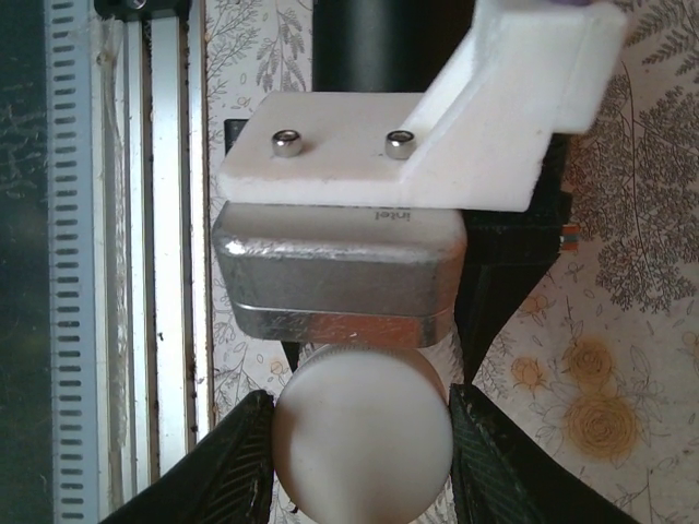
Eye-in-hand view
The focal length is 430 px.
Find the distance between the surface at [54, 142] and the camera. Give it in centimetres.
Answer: 32.1 centimetres from the camera.
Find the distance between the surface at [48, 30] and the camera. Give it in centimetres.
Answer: 32.3 centimetres from the camera.
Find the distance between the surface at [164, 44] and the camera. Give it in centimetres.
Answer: 31.2 centimetres from the camera.
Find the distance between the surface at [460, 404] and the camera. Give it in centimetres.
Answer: 7.9 centimetres from the camera.
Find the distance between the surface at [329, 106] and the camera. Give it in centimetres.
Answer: 8.9 centimetres from the camera.
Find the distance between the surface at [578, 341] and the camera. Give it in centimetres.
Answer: 27.3 centimetres from the camera.
